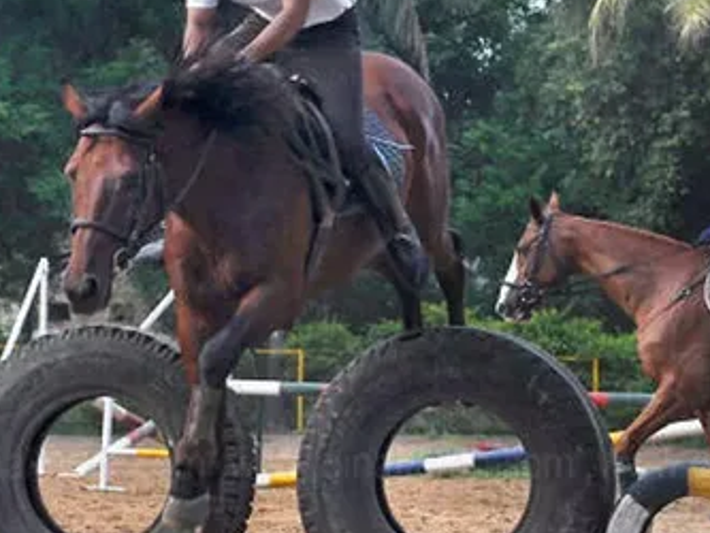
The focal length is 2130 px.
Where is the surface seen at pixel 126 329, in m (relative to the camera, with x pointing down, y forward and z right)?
(0.24, 8.30, -0.89)

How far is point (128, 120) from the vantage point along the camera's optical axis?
7.50 meters

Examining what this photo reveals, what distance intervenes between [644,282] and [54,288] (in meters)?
15.4

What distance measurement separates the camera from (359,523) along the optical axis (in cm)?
786

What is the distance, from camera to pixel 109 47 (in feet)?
106

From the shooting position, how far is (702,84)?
30.2 meters

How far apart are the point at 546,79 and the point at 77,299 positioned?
83.3 ft

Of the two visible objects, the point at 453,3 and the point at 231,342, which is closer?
the point at 231,342

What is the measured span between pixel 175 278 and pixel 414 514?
6685mm

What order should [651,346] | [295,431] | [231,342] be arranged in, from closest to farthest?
[231,342] → [651,346] → [295,431]

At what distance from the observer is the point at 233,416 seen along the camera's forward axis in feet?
25.9

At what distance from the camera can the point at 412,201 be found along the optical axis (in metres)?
8.86

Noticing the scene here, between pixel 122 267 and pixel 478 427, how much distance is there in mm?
18857

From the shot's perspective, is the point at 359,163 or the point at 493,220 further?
the point at 493,220

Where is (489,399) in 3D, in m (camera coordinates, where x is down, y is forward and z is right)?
(0.49, 7.89, 0.50)

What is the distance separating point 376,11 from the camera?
2900 centimetres

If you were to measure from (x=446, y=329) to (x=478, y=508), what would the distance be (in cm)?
749

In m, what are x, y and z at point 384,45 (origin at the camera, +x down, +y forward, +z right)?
(-3.12, 30.02, 0.42)

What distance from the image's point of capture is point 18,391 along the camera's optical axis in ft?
27.0

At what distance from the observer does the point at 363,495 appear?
7.91m

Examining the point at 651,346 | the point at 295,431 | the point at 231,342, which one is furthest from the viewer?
the point at 295,431

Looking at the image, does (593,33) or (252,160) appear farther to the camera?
(593,33)

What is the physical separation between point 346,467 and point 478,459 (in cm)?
405
